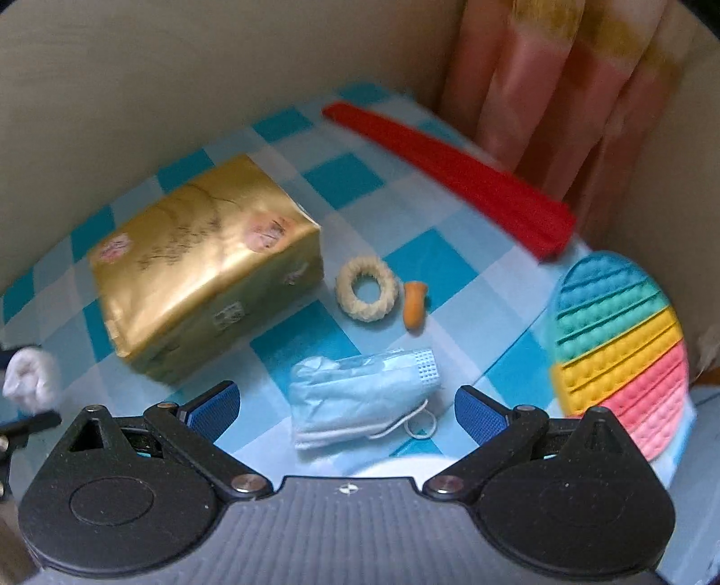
<question>Using pixel coordinates with the origin at the top-left corner, does the blue face mask have a larger x value than the rainbow pop toy?</question>
<answer>no</answer>
<question>Using only one horizontal arrow key, which one, right or left, walks a crosshair from the rainbow pop toy onto the blue face mask?</question>
<answer>left</answer>
